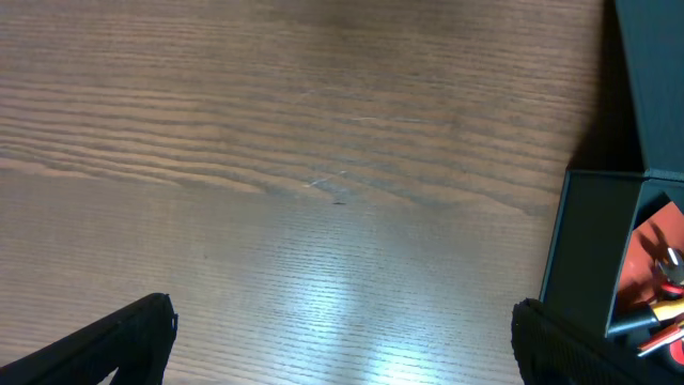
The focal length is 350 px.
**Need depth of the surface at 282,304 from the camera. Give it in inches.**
12.3 inches

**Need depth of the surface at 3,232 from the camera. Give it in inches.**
12.6 inches

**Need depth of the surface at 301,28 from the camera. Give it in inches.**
11.2 inches

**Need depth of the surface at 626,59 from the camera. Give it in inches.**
9.0 inches

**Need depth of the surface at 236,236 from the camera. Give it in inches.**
12.1 inches

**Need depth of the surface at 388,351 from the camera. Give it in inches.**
12.2 inches

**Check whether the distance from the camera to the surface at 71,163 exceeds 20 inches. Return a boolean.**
false

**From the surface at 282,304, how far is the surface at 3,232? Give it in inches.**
10.6 inches

